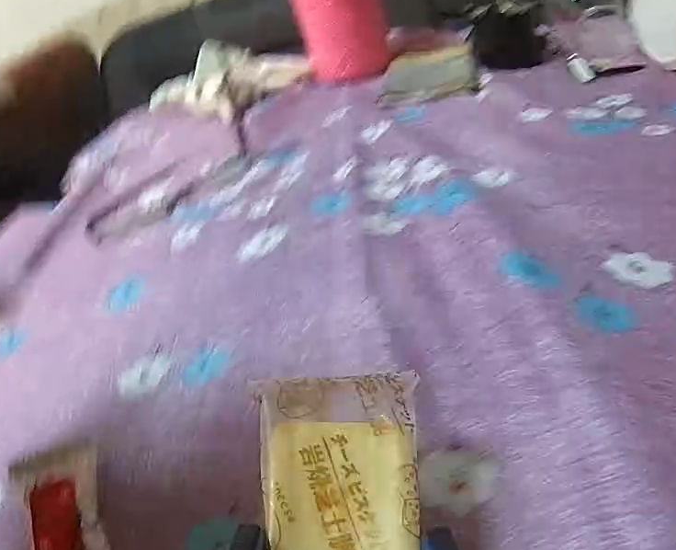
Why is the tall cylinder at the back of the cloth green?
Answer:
It isn't green; the tall cylinder at the back is pink.
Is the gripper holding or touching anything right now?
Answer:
The dark gripper tips are at either side of the yellow packet's lower end, but it isn't clear whether they are touching it.
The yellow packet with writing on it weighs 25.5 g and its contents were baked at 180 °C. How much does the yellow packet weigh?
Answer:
The yellow packet weighs 25.5 g.
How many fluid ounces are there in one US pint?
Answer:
There are 16 US fluid ounces in one US pint.
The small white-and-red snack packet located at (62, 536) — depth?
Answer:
15.8 cm
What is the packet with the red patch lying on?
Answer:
It is lying on the purple cloth with white and blue flowers.
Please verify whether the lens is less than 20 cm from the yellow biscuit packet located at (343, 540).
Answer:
yes
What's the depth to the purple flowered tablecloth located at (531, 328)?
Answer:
18.8 cm
